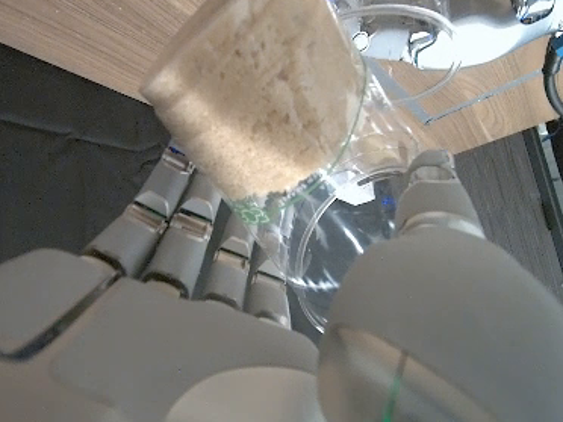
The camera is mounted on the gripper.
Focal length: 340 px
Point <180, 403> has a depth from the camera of 2.2 in.
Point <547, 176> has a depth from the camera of 67.5 in.
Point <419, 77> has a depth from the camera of 21.4 in.
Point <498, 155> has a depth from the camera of 72.5 in.
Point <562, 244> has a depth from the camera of 64.6 in.
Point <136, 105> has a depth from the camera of 19.4 in.
